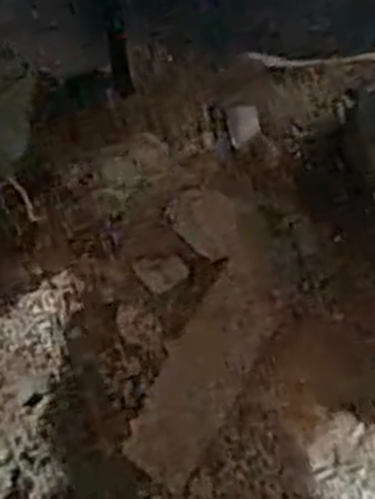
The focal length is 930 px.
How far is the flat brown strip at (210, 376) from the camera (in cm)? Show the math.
Opposite edges: (252, 279), (149, 477)
Actual size ≈ 12.9 cm
Apparent size = √((252 - 149)² + (477 - 279)²) = 223 px
Distance = focal length × actual size / apparent size = 930 × 12.9 / 223 = 53.8 cm
